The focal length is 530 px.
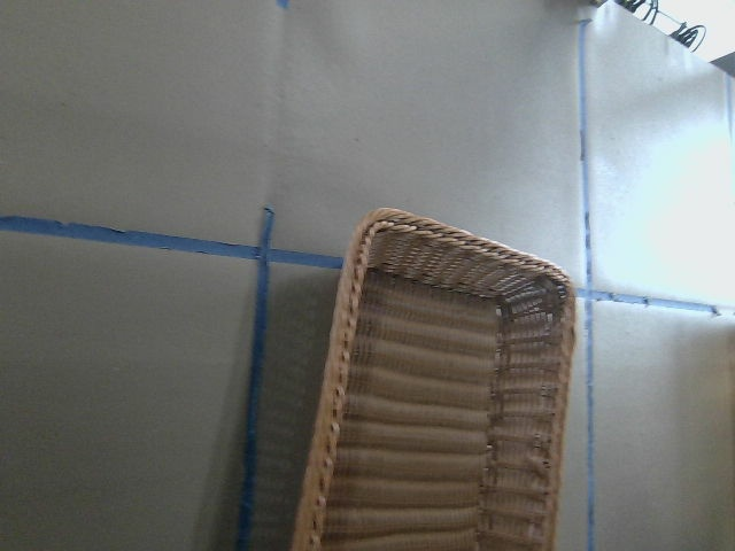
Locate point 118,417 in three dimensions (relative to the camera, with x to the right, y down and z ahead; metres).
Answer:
(-0.156, 0.087, 0.335)

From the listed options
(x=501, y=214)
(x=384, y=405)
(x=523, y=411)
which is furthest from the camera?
(x=501, y=214)

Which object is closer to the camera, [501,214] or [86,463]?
[86,463]

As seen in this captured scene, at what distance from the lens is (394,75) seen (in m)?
0.493

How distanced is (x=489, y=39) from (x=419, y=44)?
0.103 m

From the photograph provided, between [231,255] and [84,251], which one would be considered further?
[231,255]

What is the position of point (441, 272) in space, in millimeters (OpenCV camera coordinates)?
(63, -5, 457)

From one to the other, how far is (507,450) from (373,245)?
229 mm

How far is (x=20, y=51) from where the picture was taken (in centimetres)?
32.8

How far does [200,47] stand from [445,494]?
1.337 ft

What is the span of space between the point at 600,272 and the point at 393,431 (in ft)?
1.154

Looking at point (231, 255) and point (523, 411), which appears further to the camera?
point (523, 411)

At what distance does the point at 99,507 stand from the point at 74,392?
0.072 meters

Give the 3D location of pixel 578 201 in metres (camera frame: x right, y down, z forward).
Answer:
(0.247, -0.091, 0.628)

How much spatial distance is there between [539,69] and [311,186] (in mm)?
345

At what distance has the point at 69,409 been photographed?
32.1 centimetres

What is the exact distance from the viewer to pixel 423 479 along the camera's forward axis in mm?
448

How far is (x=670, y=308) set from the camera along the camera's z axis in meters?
0.717

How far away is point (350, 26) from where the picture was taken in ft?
1.544

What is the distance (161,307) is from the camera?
356mm

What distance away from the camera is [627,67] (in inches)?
28.30

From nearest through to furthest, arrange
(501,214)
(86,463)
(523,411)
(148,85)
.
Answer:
(86,463) → (148,85) → (523,411) → (501,214)

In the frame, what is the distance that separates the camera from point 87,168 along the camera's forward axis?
34.2cm
